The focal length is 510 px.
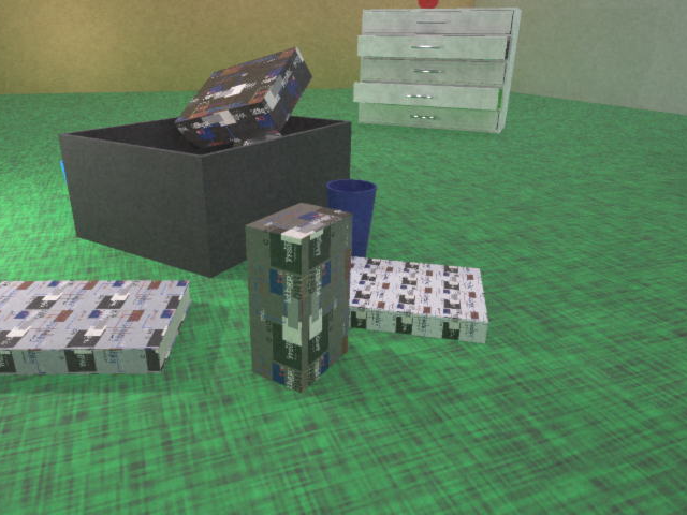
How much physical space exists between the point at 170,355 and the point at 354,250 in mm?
324

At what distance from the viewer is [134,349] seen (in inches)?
19.41

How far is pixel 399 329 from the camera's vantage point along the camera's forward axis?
591 mm

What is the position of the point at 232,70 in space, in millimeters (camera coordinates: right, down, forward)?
(-211, -355, 968)

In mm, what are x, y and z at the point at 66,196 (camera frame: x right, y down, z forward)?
(-582, -127, 1058)

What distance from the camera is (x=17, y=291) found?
595mm

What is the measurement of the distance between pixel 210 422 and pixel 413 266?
0.358m

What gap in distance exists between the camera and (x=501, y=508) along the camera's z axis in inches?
14.70

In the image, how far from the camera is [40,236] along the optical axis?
2.761ft

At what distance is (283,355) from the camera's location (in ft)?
1.574

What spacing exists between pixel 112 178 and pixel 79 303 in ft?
0.810

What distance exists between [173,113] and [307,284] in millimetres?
2126

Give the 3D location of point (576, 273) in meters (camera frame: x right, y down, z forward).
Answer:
(0.340, 0.023, 0.767)

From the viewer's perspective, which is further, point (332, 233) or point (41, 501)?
point (332, 233)

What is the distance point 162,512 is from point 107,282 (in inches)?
13.64

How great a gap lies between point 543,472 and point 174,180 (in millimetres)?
545

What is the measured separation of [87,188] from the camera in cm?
78.6

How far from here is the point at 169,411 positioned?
0.454 meters

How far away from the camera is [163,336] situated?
0.515 metres
